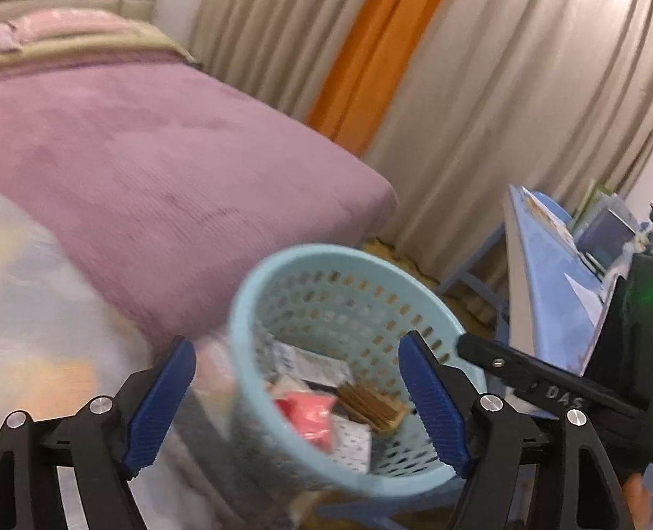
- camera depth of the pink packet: 267 millimetres
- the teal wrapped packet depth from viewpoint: not found
